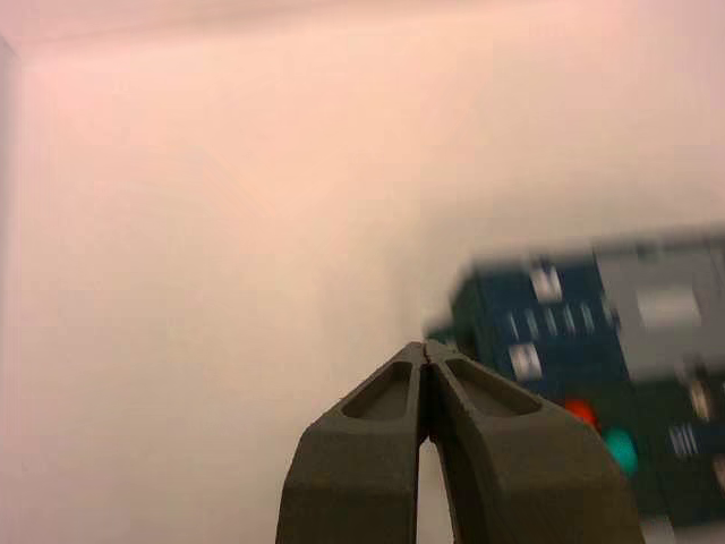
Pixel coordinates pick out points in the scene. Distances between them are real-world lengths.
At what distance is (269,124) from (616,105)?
1.260 feet

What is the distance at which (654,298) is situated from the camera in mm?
370

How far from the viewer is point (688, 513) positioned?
321 mm

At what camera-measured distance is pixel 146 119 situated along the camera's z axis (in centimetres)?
53.0

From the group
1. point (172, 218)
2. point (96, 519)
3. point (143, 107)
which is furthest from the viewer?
point (143, 107)

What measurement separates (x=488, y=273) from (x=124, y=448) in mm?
337

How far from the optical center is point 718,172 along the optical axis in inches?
19.85

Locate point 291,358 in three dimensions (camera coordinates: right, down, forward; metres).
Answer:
(-0.063, 0.078, 0.446)

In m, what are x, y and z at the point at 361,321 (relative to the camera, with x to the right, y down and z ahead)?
(0.000, 0.046, 0.457)

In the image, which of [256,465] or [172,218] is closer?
[256,465]

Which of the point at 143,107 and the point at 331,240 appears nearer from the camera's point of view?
the point at 331,240

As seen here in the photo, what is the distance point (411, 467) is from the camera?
0.073 metres

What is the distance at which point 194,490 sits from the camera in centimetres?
41.2

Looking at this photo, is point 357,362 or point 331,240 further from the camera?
point 331,240

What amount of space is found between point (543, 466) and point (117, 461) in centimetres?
43.9

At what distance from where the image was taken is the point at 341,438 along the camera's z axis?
8.1 centimetres

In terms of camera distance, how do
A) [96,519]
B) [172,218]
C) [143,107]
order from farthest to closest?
1. [143,107]
2. [172,218]
3. [96,519]

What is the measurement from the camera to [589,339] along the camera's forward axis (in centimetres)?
36.1

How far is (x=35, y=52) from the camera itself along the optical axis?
56.0 centimetres

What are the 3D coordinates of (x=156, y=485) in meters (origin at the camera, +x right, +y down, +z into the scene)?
(-0.170, 0.178, 0.414)

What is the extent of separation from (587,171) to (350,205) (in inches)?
9.94

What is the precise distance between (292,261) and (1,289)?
26.8 centimetres

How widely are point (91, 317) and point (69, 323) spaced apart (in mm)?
19
